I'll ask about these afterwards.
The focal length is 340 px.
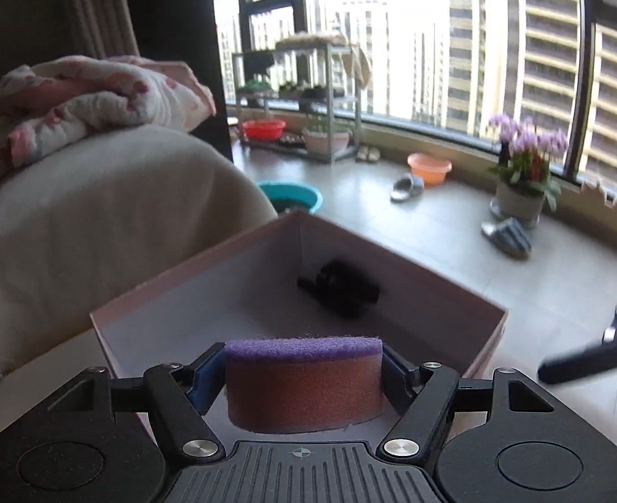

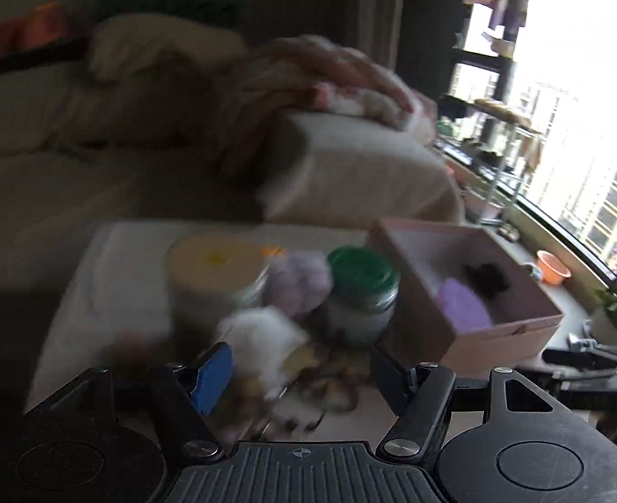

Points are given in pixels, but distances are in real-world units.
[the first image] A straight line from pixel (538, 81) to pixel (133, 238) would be 2.2m long.
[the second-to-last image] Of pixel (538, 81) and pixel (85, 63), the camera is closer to pixel (85, 63).
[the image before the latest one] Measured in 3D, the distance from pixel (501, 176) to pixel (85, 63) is 1.6m.
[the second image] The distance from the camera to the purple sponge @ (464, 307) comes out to 0.4m.
